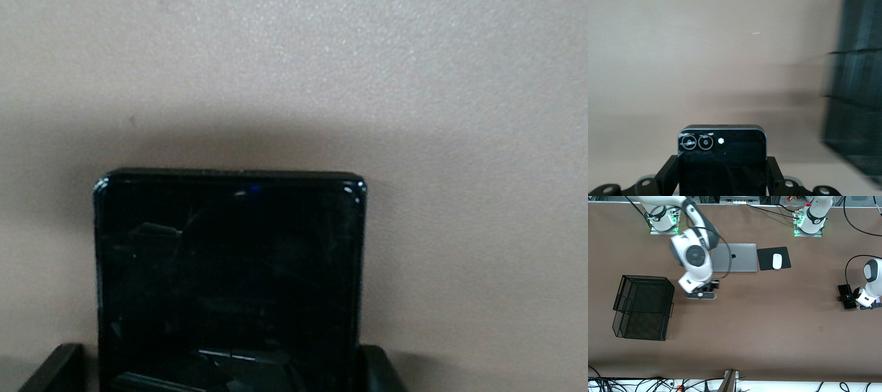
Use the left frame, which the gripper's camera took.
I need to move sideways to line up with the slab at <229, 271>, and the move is 0.2 in to the right.
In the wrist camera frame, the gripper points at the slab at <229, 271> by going up.
